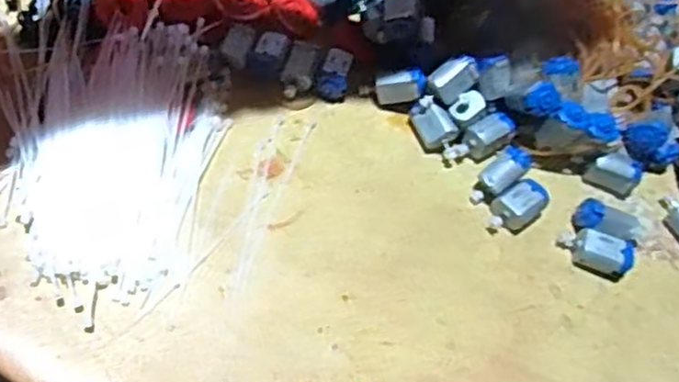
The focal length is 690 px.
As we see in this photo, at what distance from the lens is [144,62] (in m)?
0.368

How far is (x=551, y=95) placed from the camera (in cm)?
39.3

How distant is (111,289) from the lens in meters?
0.323

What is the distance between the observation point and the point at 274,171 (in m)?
0.380

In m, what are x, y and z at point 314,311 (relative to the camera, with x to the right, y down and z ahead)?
(-0.014, 0.060, 0.352)

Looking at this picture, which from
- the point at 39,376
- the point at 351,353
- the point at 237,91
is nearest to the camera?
the point at 39,376

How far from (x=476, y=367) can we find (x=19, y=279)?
0.227m

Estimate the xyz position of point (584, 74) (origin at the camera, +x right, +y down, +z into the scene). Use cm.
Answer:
(13.5, -6.7, 41.7)

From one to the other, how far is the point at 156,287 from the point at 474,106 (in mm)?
201

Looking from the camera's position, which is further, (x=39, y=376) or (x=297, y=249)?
(x=297, y=249)

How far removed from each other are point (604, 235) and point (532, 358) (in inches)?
3.10

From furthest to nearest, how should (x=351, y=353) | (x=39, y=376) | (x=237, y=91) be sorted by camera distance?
(x=237, y=91)
(x=351, y=353)
(x=39, y=376)

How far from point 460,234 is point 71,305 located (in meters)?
0.209

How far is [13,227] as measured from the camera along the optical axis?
323mm

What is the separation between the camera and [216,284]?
0.343 meters

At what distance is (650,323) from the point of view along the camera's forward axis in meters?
0.401

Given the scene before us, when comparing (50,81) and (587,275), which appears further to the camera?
(587,275)

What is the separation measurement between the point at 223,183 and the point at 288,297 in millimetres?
71

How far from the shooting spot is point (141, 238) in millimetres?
336

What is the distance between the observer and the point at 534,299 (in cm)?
38.9

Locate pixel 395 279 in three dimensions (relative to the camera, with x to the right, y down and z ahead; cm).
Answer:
(2.7, 4.5, 37.1)

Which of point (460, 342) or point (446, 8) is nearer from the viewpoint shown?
point (460, 342)

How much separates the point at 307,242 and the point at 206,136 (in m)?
0.080
